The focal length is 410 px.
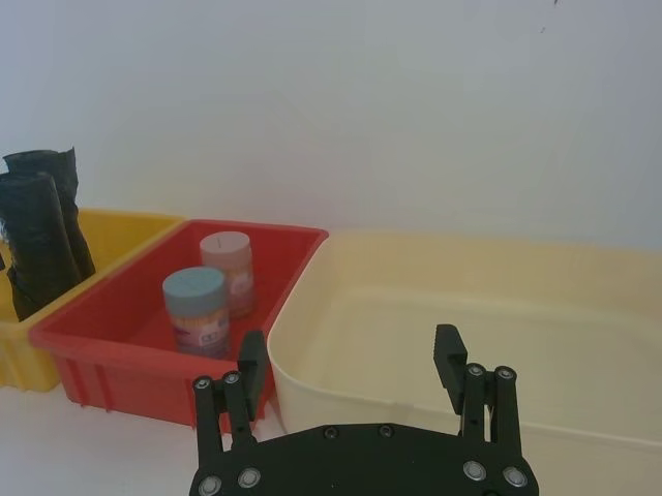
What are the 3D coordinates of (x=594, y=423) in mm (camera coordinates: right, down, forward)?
(202, 135, 310)

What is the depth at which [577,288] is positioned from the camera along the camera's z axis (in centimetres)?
42.1

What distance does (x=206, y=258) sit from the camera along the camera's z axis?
0.391 meters

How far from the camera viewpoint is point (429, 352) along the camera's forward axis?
0.380 m

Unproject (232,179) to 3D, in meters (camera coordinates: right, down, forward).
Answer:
(-0.127, -0.087, 0.512)

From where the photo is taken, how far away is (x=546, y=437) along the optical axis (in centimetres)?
18.9

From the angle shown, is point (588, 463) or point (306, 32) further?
point (306, 32)

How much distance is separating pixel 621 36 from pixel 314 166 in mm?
320

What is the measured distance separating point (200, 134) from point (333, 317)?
10.93 inches

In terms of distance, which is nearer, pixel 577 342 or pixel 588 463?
pixel 588 463

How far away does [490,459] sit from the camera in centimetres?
10.4

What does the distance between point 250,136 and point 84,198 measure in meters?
0.272

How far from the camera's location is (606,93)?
38.5cm

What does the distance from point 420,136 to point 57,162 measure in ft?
1.154

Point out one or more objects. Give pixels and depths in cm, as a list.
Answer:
- cream tub (579, 309): 42.4 cm

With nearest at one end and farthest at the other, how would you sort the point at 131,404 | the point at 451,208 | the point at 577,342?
the point at 131,404 < the point at 577,342 < the point at 451,208

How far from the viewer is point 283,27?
425 mm

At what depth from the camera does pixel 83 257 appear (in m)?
0.385
